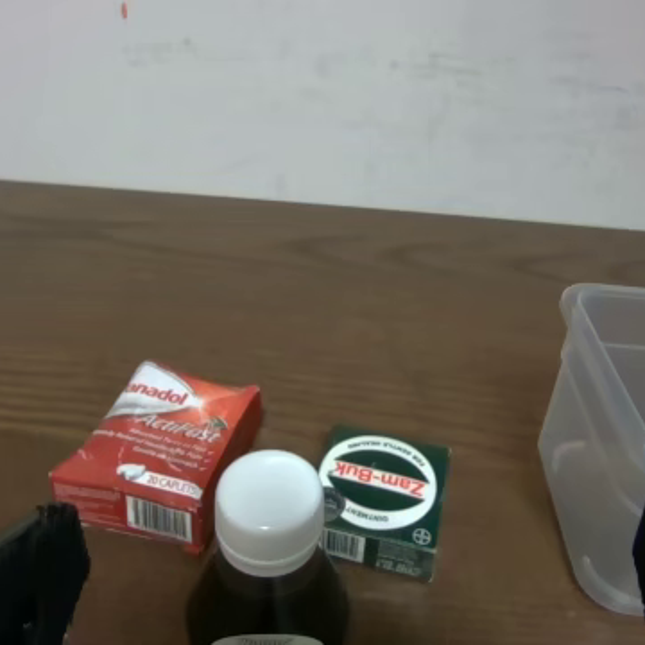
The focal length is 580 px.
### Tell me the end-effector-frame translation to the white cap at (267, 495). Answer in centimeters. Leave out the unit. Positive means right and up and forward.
-2.1, -4.0, +5.1

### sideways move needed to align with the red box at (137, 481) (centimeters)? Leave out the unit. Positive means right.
-9.1

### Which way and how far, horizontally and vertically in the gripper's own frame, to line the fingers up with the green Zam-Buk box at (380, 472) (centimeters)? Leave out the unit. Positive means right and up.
+1.7, -11.5

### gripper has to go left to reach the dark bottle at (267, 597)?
Yes.

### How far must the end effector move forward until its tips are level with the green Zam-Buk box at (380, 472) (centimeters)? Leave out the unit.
14.9

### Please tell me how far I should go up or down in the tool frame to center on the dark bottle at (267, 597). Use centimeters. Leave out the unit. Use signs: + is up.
-7.0

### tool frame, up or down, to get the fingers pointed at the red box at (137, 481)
down

